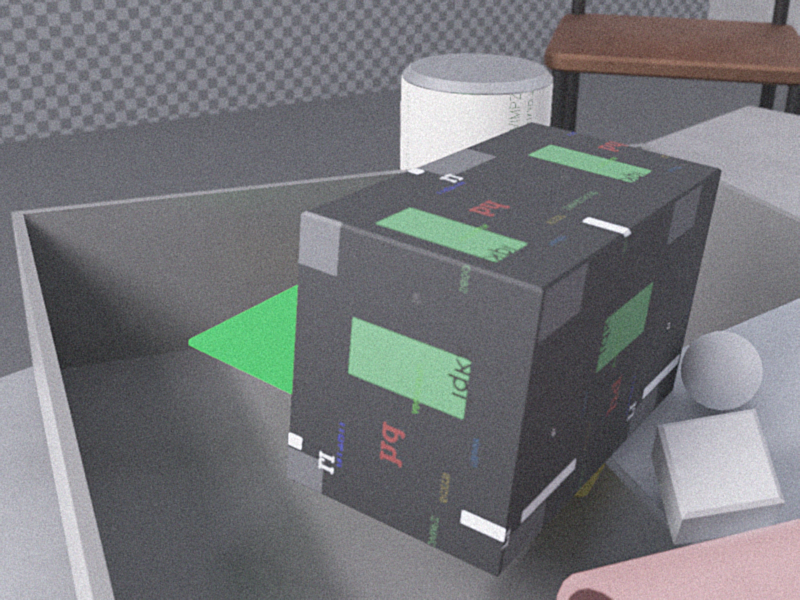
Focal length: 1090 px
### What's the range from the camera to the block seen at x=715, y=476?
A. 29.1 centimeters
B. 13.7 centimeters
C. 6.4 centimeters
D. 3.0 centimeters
A

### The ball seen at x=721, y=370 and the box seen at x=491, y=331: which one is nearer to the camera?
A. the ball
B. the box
B

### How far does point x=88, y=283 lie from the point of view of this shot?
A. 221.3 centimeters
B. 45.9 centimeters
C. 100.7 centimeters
B

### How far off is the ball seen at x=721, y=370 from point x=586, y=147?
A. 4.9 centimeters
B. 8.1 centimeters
B

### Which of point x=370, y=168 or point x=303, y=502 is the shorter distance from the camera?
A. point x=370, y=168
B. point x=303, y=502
B

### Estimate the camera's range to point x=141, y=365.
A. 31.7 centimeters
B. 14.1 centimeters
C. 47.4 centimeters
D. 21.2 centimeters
C

